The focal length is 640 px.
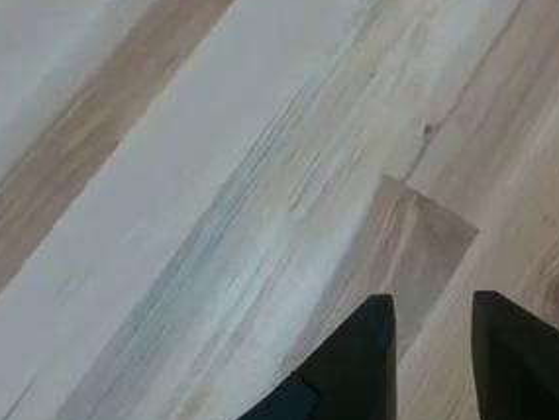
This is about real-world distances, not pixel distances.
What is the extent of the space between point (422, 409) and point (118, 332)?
10.8 cm

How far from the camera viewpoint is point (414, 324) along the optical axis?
0.214m

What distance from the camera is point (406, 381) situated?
8.22 inches

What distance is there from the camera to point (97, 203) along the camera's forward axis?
0.246m

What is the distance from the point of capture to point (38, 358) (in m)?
0.232

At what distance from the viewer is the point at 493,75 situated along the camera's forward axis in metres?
0.236

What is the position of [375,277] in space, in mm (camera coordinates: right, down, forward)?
(34, 24, 221)

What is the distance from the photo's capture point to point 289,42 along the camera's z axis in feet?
0.831

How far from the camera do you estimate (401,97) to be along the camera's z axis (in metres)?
0.239

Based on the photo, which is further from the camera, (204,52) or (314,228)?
(204,52)

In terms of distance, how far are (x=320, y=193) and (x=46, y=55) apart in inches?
4.95

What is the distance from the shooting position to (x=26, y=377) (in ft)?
0.758

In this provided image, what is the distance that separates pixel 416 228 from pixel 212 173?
7.8 cm

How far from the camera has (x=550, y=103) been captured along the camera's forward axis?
0.229m

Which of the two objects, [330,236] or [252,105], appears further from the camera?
[252,105]

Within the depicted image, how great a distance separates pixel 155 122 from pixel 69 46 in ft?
0.168

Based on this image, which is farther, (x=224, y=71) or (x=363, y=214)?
(x=224, y=71)

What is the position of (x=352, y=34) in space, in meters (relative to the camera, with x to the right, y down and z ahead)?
(0.029, -0.070, 0.250)

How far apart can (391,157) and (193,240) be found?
0.256 feet

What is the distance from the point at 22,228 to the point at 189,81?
8.2 centimetres

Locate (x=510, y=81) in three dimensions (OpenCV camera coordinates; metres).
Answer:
(0.089, -0.049, 0.234)
